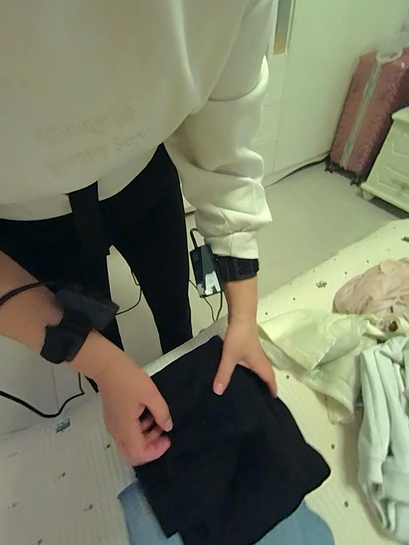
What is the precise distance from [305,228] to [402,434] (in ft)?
5.245

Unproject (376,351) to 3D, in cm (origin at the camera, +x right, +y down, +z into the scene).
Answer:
(27.6, 12.8, 40.5)

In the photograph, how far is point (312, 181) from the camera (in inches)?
69.33

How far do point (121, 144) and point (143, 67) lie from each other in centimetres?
6.2

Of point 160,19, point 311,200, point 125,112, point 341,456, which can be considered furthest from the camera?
point 311,200

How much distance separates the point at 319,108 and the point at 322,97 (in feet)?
0.179

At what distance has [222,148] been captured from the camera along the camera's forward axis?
0.278m

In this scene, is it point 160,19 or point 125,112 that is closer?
point 160,19

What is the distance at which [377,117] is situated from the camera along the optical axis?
1.271 metres

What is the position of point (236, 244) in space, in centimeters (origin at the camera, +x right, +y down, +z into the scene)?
(4.3, -3.8, 33.6)

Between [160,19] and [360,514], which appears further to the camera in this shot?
[360,514]

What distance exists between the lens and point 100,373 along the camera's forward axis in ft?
1.029

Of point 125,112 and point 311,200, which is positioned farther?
point 311,200

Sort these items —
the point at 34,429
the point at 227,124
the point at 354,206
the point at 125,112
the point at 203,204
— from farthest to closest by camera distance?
the point at 354,206 > the point at 34,429 > the point at 203,204 > the point at 227,124 > the point at 125,112

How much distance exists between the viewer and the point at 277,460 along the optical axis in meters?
0.349

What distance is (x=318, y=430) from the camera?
0.415 meters

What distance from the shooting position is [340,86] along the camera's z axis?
1.385 meters

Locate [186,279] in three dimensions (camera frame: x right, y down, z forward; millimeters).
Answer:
(-46, 18, 636)

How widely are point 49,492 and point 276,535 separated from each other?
337 mm

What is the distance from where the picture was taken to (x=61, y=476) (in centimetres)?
39.9

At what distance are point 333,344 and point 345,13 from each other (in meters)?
1.689

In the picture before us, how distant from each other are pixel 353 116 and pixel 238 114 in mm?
1532

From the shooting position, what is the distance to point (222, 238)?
1.123 feet
